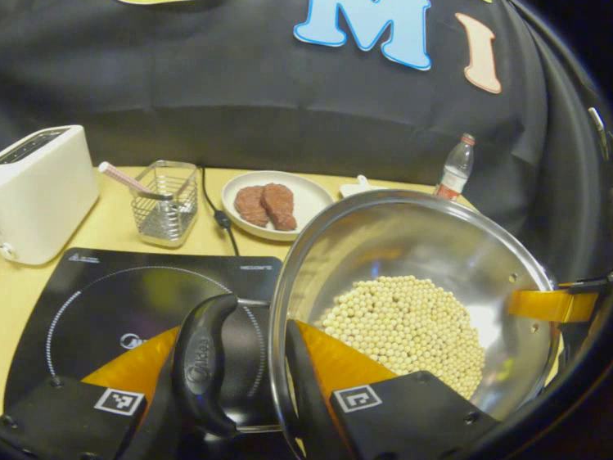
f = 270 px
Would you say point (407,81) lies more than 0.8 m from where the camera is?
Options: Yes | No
No

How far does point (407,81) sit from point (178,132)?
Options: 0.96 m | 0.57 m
0.57 m

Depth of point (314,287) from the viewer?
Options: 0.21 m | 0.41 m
0.21 m

